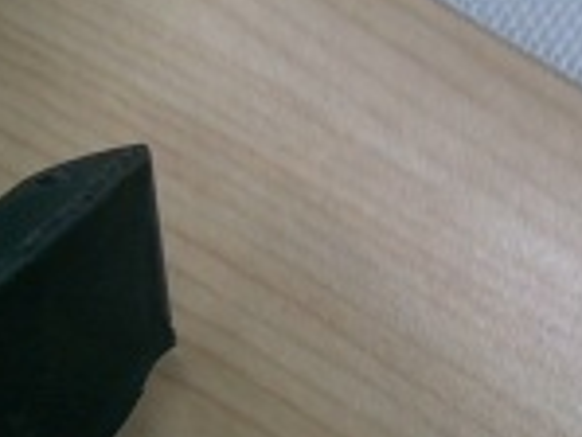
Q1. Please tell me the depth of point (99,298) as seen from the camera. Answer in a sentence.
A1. Seen from the camera, point (99,298) lies at a depth of 8.0 centimetres.

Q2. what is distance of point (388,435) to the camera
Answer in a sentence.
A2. The range from the camera to point (388,435) is 10.0 centimetres.

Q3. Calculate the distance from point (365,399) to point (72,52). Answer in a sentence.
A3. Point (365,399) and point (72,52) sit about 6.3 centimetres from each other.

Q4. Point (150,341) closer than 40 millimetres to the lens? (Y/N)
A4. N

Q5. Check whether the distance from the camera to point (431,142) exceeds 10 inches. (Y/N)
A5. N

